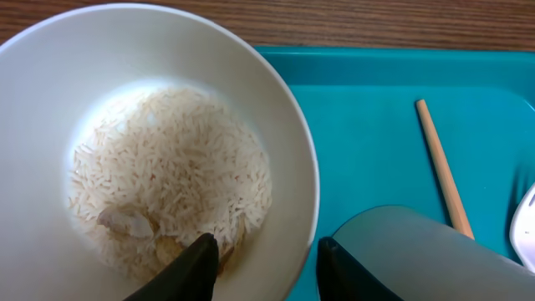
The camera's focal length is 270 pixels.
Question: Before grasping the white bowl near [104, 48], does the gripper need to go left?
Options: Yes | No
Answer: Yes

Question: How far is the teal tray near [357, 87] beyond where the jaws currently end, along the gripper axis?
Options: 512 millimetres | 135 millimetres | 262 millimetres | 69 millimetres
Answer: 69 millimetres

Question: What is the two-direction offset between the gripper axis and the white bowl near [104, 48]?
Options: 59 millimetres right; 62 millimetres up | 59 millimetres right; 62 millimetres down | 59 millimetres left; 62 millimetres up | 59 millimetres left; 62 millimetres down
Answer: 59 millimetres left; 62 millimetres up

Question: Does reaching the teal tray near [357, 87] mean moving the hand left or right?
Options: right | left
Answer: right

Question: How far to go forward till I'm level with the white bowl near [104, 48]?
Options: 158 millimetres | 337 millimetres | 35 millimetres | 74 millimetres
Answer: 35 millimetres

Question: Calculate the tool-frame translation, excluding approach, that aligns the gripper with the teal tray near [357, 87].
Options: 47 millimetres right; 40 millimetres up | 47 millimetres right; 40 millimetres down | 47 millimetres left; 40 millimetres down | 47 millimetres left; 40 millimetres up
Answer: 47 millimetres right; 40 millimetres up

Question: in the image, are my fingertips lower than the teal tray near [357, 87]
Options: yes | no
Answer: yes

